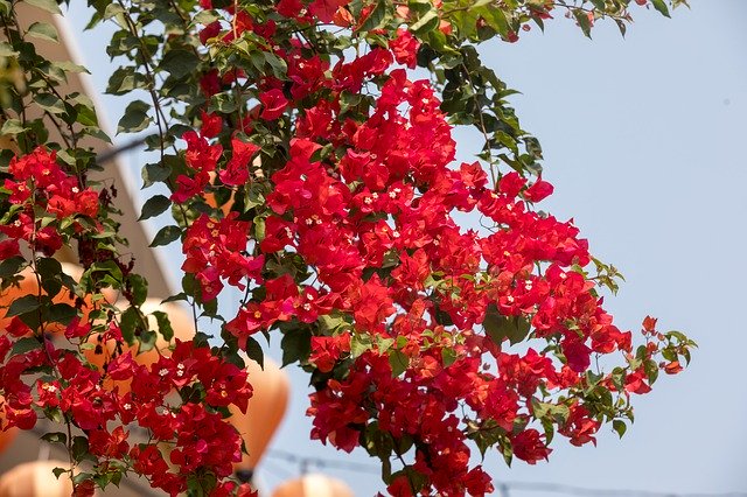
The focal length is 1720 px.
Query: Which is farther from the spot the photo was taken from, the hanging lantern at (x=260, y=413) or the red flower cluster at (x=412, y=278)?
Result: the hanging lantern
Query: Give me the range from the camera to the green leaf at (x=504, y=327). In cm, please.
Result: approximately 212.1 cm
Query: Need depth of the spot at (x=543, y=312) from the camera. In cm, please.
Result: approximately 211.5 cm
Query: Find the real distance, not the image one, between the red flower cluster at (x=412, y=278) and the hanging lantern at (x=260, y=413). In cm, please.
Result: approximately 277.7 cm
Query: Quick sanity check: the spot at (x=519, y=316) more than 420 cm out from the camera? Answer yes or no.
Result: no
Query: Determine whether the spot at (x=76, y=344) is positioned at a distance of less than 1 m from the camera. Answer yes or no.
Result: no
